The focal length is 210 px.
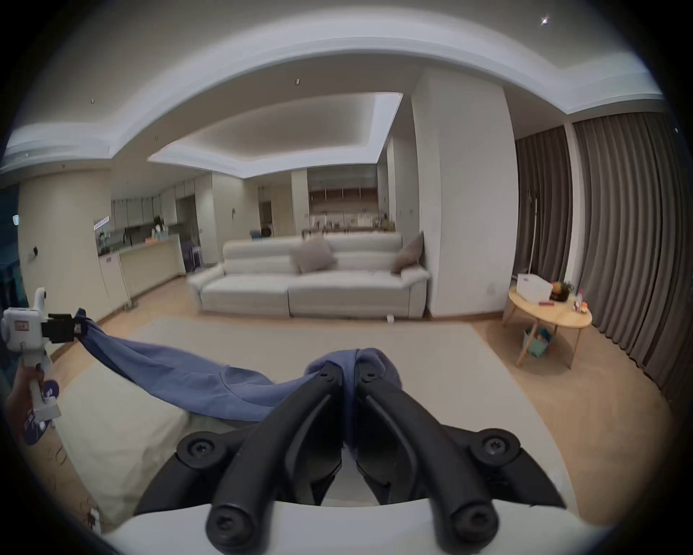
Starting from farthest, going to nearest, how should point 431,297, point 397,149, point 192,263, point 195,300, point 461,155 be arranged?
point 192,263
point 397,149
point 195,300
point 431,297
point 461,155

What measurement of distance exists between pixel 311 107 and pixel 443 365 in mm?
3345

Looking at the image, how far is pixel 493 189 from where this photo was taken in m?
1.320

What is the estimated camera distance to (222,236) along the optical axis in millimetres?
4570

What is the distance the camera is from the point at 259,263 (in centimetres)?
241.8

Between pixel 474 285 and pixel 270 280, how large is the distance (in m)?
2.072

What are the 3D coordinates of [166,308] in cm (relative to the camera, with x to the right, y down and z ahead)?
(-260.8, 44.5, 221.1)

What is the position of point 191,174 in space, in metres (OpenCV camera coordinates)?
(-3.672, -2.456, 3.554)

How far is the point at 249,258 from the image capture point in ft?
8.111

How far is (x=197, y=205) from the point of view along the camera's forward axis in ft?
13.455

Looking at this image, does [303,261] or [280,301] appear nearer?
[280,301]

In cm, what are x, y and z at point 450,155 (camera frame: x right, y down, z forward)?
(81.5, -95.0, 127.9)

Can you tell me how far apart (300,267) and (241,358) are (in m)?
1.609

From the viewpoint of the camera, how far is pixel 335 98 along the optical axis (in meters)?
2.102

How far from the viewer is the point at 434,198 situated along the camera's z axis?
1.532 metres

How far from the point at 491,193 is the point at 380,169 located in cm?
413.0

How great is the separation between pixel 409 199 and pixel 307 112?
222.5 centimetres

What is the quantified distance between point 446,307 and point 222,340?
1.707 m

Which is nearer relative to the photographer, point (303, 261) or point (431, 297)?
point (431, 297)

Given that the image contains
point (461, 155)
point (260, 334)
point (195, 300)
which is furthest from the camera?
point (195, 300)

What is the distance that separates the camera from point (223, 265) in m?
2.498

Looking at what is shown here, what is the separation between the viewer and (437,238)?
155.8 cm

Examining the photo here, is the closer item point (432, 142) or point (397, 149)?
point (432, 142)
